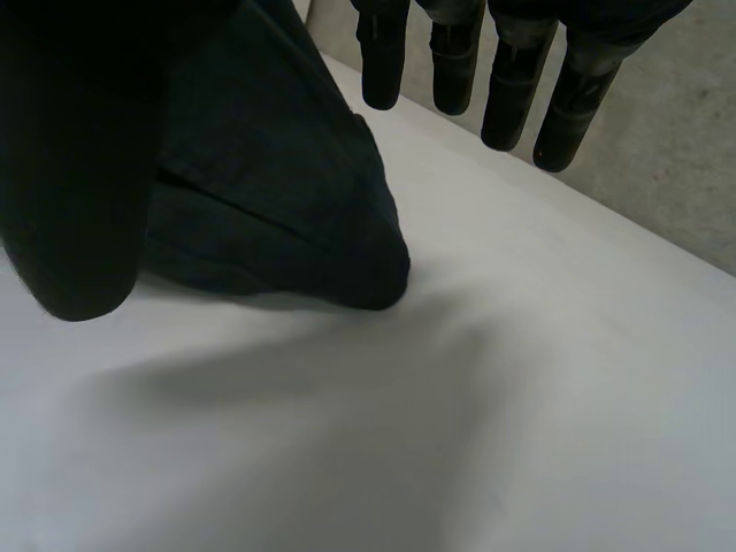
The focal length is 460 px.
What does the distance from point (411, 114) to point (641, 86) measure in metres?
0.284

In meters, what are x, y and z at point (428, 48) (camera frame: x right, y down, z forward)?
(0.102, -0.352, 0.711)

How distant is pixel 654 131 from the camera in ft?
1.720

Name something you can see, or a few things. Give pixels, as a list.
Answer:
- shorts (288, 219)

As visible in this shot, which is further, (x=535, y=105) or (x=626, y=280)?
(x=535, y=105)

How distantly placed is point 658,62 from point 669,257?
224 mm

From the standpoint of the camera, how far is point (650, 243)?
1.646ft

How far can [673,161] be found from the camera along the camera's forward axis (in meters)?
0.517

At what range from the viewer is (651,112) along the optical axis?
524 mm

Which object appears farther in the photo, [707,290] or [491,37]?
[491,37]

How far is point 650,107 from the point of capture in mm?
524

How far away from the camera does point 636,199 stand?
1.799 ft

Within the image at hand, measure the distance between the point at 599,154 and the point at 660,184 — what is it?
0.259 ft

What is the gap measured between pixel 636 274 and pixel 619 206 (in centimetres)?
16.5

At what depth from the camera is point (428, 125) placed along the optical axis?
0.623 meters

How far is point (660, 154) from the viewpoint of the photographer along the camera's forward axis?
0.524m

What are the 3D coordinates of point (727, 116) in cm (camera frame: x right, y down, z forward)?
(38.8, -16.6, 47.9)
